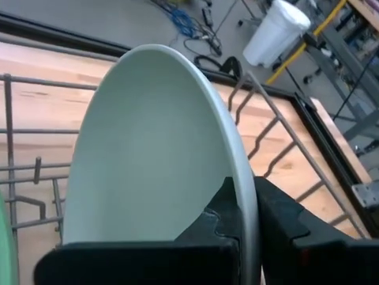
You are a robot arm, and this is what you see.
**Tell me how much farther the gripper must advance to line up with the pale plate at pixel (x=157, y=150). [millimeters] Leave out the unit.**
52

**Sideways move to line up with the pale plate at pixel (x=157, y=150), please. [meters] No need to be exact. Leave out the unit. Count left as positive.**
+0.05

